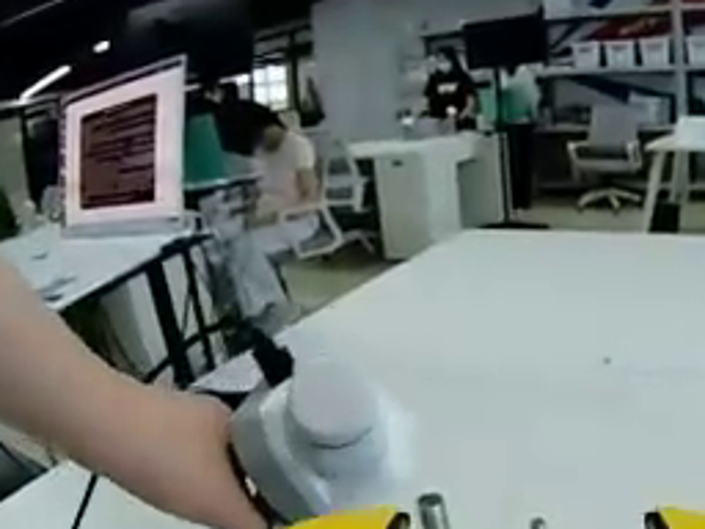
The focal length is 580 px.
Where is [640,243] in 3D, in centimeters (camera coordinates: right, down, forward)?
(57.2, -4.2, 106.2)

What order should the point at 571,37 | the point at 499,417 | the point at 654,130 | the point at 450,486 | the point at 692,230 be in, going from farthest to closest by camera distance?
the point at 571,37, the point at 654,130, the point at 692,230, the point at 499,417, the point at 450,486

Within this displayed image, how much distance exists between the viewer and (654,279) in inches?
33.50

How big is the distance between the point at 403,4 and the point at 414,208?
3143 mm

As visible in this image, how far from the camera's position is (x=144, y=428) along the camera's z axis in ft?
0.80

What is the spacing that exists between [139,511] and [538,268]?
2.588 ft

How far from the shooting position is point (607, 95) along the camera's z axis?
5282 mm

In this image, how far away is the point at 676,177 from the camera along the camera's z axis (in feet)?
13.14

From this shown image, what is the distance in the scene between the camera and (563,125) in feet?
17.98

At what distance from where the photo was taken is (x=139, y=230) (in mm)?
866

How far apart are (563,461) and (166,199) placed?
638mm

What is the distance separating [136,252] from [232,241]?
6.063 feet

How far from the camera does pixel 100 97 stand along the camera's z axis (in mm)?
918

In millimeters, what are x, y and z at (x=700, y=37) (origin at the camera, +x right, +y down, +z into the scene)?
(3227, -2246, 4549)

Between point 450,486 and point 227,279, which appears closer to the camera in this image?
point 450,486

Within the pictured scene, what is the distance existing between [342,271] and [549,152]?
2.64 m

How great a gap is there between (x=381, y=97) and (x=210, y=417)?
20.662ft

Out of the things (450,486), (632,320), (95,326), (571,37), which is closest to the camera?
(450,486)

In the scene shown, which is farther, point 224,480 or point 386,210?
point 386,210

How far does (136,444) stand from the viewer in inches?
9.37

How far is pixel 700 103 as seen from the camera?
4698mm

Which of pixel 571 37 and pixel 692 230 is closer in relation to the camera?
pixel 692 230

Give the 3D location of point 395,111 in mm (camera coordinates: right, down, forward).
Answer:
(430, -1673, 6246)
